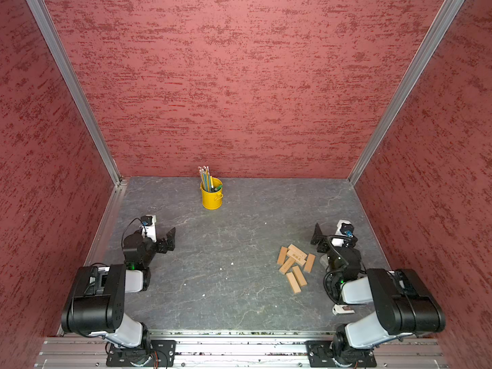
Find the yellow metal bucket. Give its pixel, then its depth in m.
(211, 200), 1.063 m
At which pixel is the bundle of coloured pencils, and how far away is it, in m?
(208, 182), 1.053 m
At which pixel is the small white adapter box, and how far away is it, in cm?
(337, 309), 82.3 cm
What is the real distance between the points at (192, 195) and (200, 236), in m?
0.24
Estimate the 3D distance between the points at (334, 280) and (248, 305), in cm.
29.9
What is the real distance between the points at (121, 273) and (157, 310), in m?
0.37
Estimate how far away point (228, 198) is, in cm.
116.4
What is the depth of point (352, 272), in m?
0.70
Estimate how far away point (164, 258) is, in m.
0.96
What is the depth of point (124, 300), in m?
0.52
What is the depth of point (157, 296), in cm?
86.9
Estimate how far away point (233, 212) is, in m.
1.11
